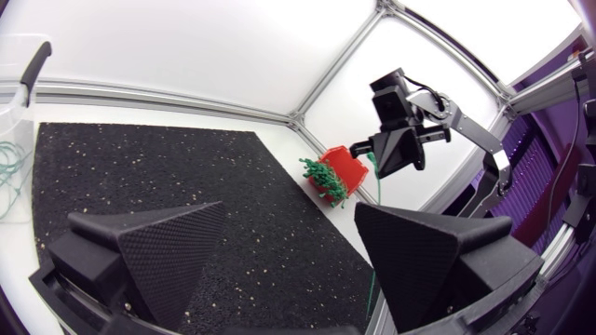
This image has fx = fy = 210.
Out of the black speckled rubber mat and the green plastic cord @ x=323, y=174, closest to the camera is the black speckled rubber mat.
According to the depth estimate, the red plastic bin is 764 millimetres from the camera.
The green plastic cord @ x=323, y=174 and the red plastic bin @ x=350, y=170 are 268 millimetres apart.
